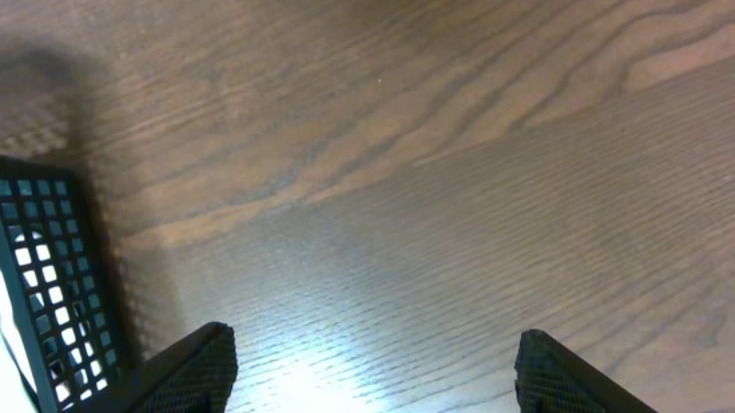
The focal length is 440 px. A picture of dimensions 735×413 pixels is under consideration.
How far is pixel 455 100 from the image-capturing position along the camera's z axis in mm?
284

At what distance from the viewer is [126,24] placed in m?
0.288

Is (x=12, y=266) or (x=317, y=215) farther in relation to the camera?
(x=317, y=215)

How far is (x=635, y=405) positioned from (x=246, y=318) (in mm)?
267

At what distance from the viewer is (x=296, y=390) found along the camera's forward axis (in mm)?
298

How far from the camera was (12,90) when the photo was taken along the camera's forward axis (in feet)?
0.959

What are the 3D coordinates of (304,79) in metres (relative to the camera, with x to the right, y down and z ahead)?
(-0.042, -0.084, 0.286)

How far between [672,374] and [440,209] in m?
0.194

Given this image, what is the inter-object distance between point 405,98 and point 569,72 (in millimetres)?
109

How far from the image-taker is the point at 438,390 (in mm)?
295

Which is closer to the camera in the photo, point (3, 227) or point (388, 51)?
point (3, 227)

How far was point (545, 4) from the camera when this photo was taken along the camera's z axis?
0.278 meters

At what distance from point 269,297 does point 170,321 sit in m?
0.071

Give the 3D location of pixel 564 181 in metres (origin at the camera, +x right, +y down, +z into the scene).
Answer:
(0.131, -0.017, 0.284)

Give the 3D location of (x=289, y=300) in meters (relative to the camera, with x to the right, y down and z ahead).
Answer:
(-0.053, 0.063, 0.294)

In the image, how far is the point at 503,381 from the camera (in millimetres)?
293

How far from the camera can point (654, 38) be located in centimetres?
27.7

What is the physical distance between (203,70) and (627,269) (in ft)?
1.024

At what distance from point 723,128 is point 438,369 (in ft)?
0.809

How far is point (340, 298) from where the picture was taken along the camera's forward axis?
0.293 meters

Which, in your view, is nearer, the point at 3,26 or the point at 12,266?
the point at 12,266
